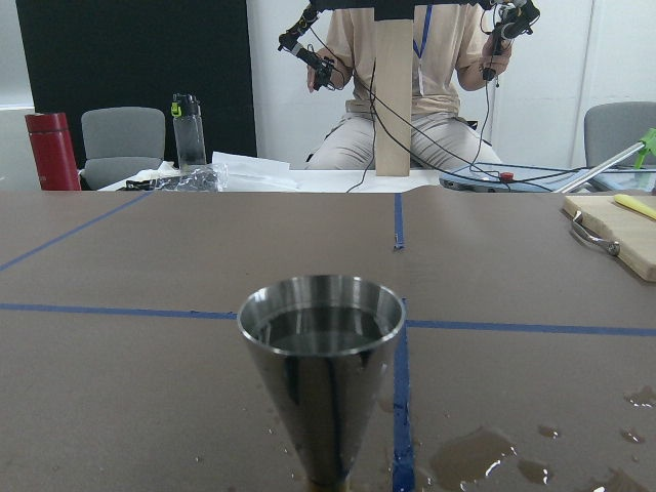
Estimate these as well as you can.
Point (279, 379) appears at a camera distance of 4.9 in.
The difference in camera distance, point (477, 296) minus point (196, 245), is -5.4 in.
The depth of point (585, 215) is 21.7 in.
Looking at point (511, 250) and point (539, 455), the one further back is point (511, 250).
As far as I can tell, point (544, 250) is 19.3 in from the camera.
